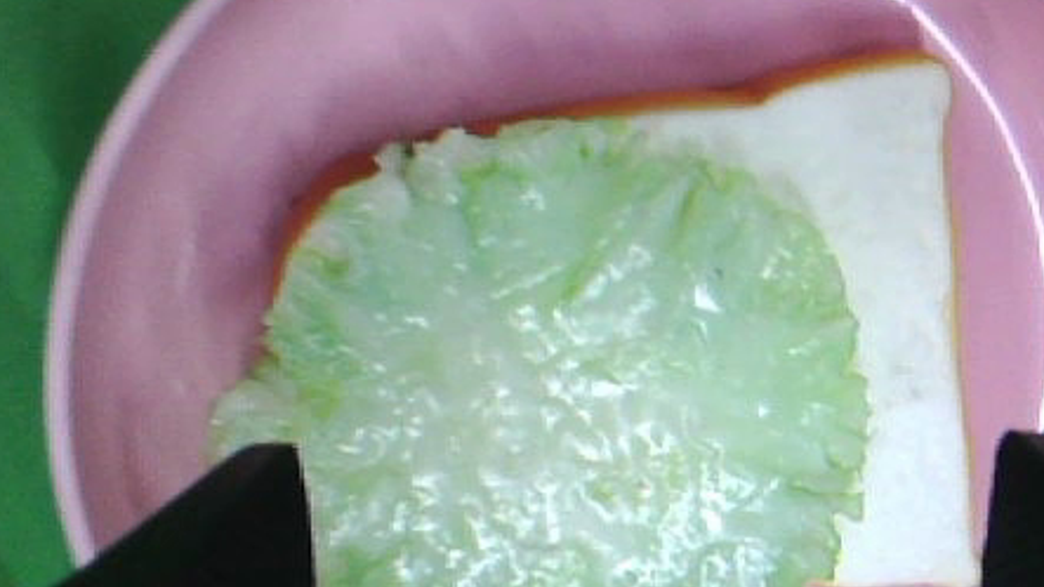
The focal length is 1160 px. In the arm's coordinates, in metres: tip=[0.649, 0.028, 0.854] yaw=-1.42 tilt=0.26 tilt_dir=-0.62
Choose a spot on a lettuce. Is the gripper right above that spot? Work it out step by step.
Lettuce: pixel (571, 430)
Where the gripper would land: (548, 308)
Offset right in the image: about 0.004 m
Offset up in the image: about -0.024 m
Image right, in the arm's axes = (cos(yaw), sin(yaw)) = (cos(-1.42), sin(-1.42)) = (0.150, -0.989)
Image up, in the arm's axes = (-sin(yaw), cos(yaw)) = (0.989, 0.150)
Move = offset right * image right + offset up * image up = 0.004 * (0.150, -0.989) + (-0.024) * (0.989, 0.150) = (-0.023, -0.008) m
Goal = tip + move = (0.649, 0.028) + (-0.023, -0.008) = (0.626, 0.020) m
Distance to move = sqrt((-0.023)^2 + (-0.008)^2) = 0.024 m
Lined up (within 0.02 m)? 0.024 >= 0.02, so no
